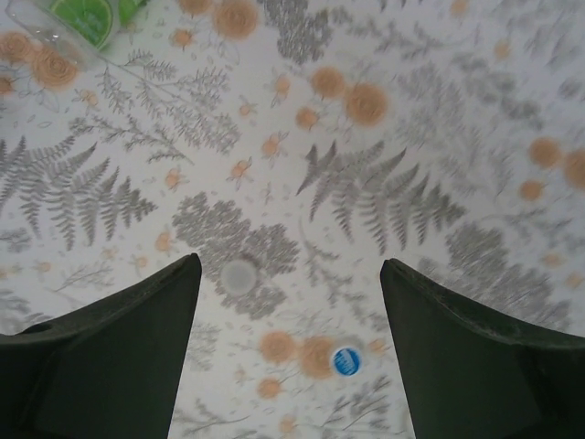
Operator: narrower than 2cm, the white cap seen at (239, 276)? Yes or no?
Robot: no
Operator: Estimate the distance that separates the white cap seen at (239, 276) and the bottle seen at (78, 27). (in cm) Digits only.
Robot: 24.4
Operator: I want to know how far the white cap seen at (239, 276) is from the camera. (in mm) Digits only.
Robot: 330
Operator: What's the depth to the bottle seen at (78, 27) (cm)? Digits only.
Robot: 28.6
